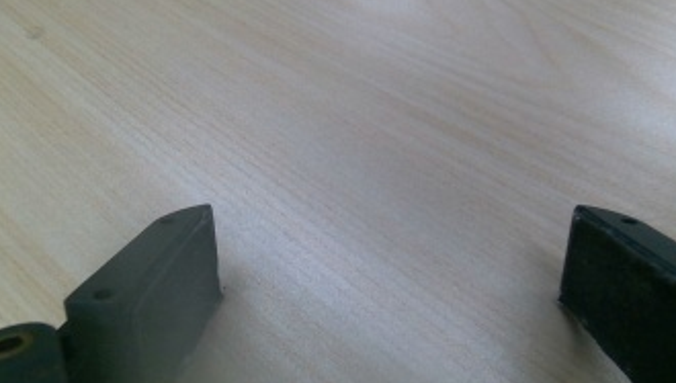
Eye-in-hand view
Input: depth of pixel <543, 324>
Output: 3.9 inches
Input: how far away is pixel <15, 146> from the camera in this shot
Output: 5.1 inches
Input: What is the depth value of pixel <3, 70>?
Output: 5.7 inches
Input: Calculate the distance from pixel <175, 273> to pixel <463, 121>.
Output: 3.5 inches
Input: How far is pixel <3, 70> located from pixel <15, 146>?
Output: 1.3 inches
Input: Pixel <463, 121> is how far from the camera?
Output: 5.0 inches
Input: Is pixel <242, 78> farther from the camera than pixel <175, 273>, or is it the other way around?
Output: pixel <242, 78>
